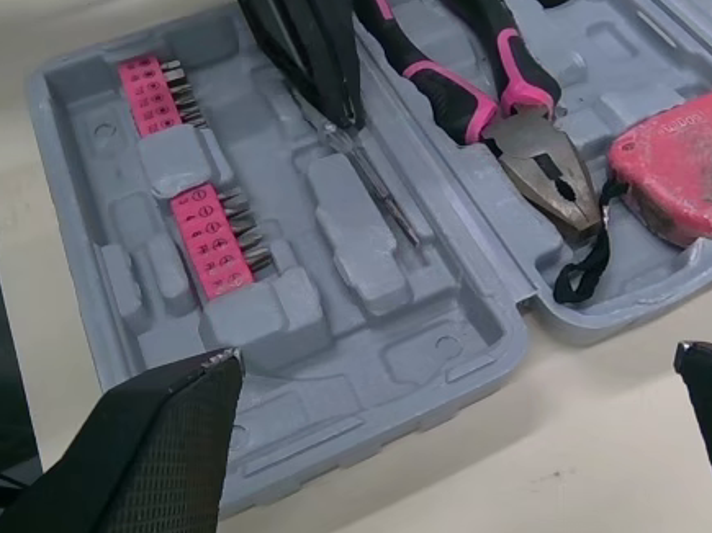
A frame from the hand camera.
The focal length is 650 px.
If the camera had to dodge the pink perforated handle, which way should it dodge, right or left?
right

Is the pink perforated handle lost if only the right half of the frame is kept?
yes

